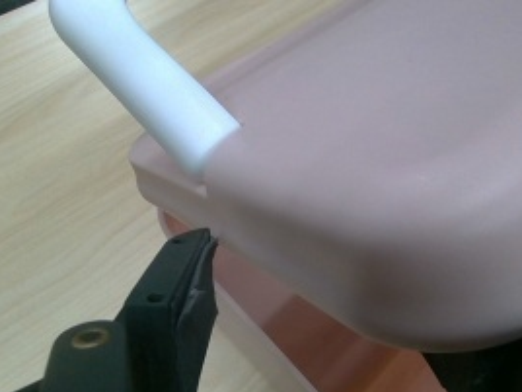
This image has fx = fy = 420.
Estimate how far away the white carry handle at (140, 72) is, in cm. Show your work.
Real size ~ 1.9 cm
Edge pixels: (115, 97), (163, 51)
Size in the image = sqrt((163 - 115)**2 + (97 - 51)**2) = 66 px
Distance = focal length * real size / size in the image = 420 * 1.9 / 66 = 12.1 cm
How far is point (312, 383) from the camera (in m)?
0.284
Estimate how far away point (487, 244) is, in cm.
6.4
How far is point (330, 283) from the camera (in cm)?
8.2
